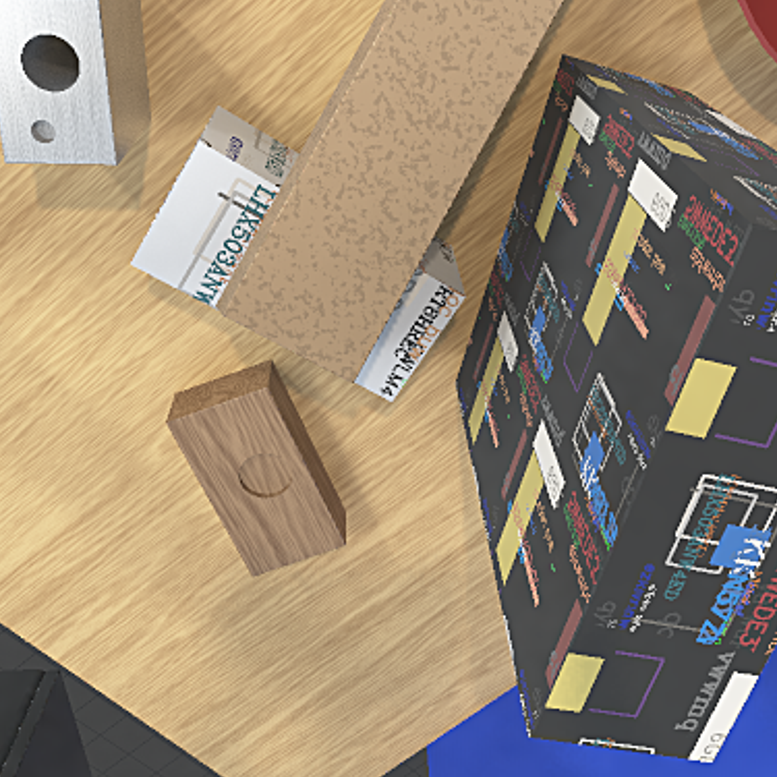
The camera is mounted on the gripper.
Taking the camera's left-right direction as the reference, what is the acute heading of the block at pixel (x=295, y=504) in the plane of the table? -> 69 deg
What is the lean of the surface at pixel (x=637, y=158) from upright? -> 0 deg
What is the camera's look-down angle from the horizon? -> 62 deg
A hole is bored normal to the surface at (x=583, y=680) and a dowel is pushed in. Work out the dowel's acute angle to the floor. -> 90 deg
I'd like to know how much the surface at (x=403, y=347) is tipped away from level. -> 0 deg
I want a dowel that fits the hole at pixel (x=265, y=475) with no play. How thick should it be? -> 1 in
